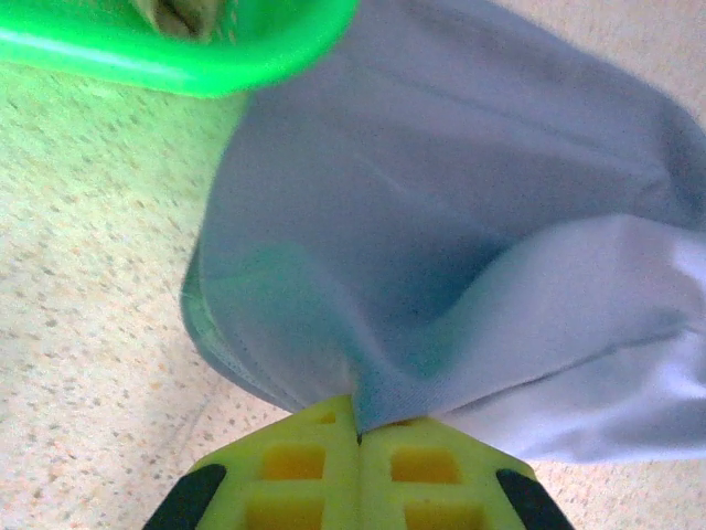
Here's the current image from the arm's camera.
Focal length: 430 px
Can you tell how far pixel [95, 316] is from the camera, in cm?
About 22.0 cm

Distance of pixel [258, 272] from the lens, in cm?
About 21.9 cm

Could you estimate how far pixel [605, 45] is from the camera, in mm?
About 347 mm

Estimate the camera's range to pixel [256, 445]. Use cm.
About 7.0 cm

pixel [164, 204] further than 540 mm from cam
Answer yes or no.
No

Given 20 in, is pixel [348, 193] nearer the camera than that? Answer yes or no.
Yes

